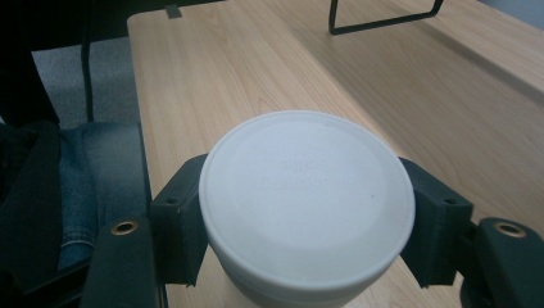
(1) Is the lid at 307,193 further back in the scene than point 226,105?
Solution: No.
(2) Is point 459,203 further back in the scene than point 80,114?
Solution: No.
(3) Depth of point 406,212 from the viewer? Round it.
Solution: About 8 cm.
